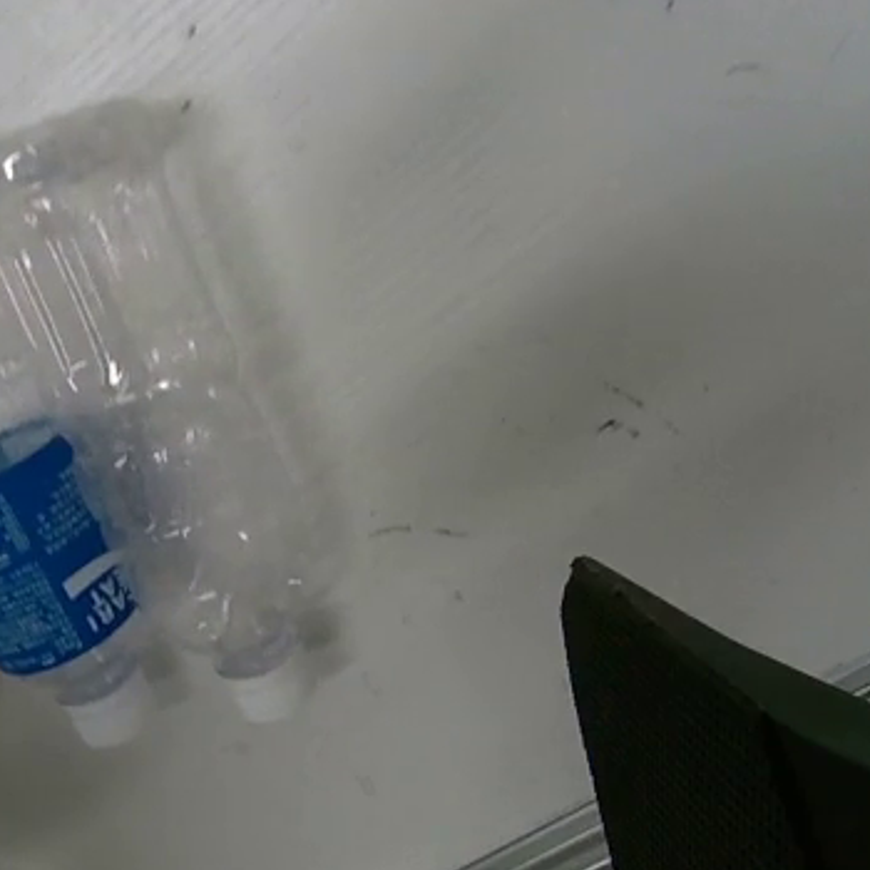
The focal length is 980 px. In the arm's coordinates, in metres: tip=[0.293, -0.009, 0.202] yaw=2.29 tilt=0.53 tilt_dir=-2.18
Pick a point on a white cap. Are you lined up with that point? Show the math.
White cap: pixel (269, 697)
Going straight down, the gripper lands at: (373, 307)
Offset right in the picture ~ -0.034 m
Offset up in the picture ~ -0.151 m
Picture right, in the arm's axes = (cos(yaw), sin(yaw)) = (cos(2.29), sin(2.29)) = (-0.659, 0.752)
Picture up, in the arm's axes = (-sin(yaw), cos(yaw)) = (-0.752, -0.659)
Move = offset right * picture right + offset up * picture up = -0.034 * (-0.659, 0.752) + (-0.151) * (-0.752, -0.659) = (0.136, 0.074) m
New position = tip + move = (0.293, -0.009) + (0.136, 0.074) = (0.429, 0.065) m
Distance to move = sqrt(0.136**2 + 0.074**2) = 0.155 m
Lined up (within 0.02 m)? 0.155 >= 0.02, so no
